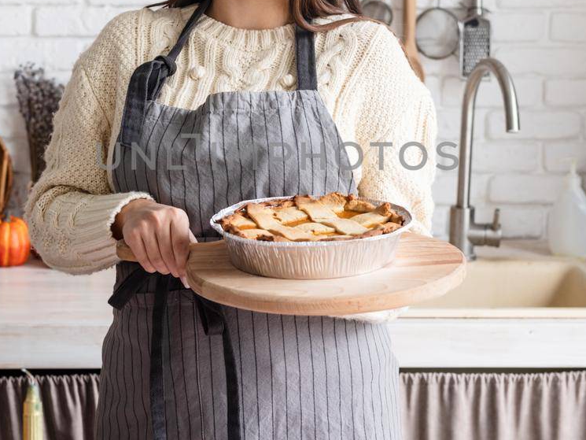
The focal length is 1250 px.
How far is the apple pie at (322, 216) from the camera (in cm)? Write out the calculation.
Edges: (219, 223), (400, 211)
Actual size: about 21.4 cm
Size in the image = sqrt((400 - 219)^2 + (223 - 211)^2) = 181 px
Distance from the camera = focal length * actual size / size in the image = 1250 * 21.4 / 181 = 147.8 cm
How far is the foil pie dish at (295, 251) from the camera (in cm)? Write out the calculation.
Edges: (216, 232), (412, 218)
Actual size: about 21.8 cm
Size in the image = sqrt((412 - 216)^2 + (232 - 218)^2) = 196 px
Distance from the camera = focal length * actual size / size in the image = 1250 * 21.8 / 196 = 139.0 cm
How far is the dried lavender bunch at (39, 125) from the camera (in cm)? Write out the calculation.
Edges: (17, 69), (37, 181)
Actual size: about 26.8 cm
Size in the image = sqrt((37 - 17)^2 + (181 - 69)^2) = 114 px
Distance from the camera = focal length * actual size / size in the image = 1250 * 26.8 / 114 = 293.9 cm
